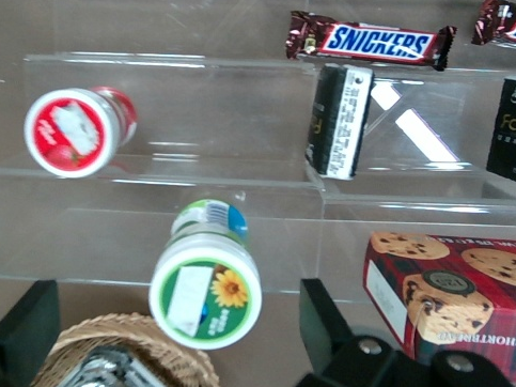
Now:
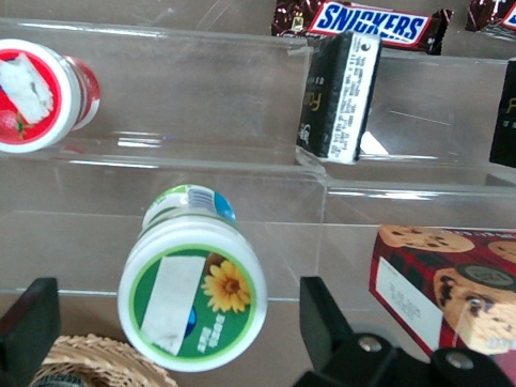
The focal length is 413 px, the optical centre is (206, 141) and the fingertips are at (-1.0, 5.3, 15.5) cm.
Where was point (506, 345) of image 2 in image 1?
[454, 338]
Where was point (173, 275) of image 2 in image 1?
[189, 280]
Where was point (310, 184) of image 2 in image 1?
[309, 198]
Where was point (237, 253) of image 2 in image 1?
[237, 264]
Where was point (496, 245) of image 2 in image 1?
[469, 252]
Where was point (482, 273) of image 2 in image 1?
[443, 279]
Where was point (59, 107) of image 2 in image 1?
[103, 142]
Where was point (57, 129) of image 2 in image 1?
[102, 159]
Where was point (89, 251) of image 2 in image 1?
[130, 251]
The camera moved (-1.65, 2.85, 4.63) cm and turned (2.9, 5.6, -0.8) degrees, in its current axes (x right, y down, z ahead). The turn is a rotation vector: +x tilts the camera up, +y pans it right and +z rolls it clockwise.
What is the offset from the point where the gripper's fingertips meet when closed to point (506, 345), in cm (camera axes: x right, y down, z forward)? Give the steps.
Match in image 1: (454, 338)
Lens distortion: small
Corrected for the turn = (454, 338) rotated by (-2.9, -5.6, 0.8) degrees = (405, 356)
Disparity in x = 405 - 506 = -101 px
Pixels from centre = 405 - 206 = 199 px
Depth = (focal length * move right - pixels from centre * move ahead) / disparity = (413 * (-1.65) - 199 * 4.63) / (-101) = (-681.45 - 921.37) / (-101) = -1602.82 / (-101) = 15.9 cm
Right of the camera: about 11.7 cm
Down from the camera: about 8.0 cm
From the fingertips = (right, down, depth) - fingertips = (11.7, 8.0, 15.9) - (-1.0, 5.3, 15.5) = (12.7, 2.7, 0.4) cm
If I closed now, would that point be between the fingertips? no
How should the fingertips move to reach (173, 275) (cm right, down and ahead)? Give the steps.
Match in image 1: (189, 280)
Lens distortion: small
Corrected for the turn = (189, 280) rotated by (-2.9, -5.6, 0.8) degrees = (145, 305)
Disparity in y = 305 - 275 = 30 px
Pixels from centre = 305 - 141 = 164 px
Depth = (focal length * move down - pixels from centre * move ahead) / disparity = (413 * 2.85 - 164 * 4.63) / 30 = (1177.05 - 759.32) / 30 = 417.73 / 30 = 13.9 cm
Right of the camera = (x - centre x) * depth / focal length = (173 - 206) * 13.9 / 413 = -1.1 cm
Down from the camera = (y - centre y) * depth / focal length = (275 - 141) * 13.9 / 413 = 4.5 cm
From the fingertips = (right, down, depth) - fingertips = (-1.1, 4.5, 13.9) - (-1.0, 5.3, 15.5) = (-0.1, -0.8, -1.6) cm
If I closed now, would that point be between the fingertips? yes
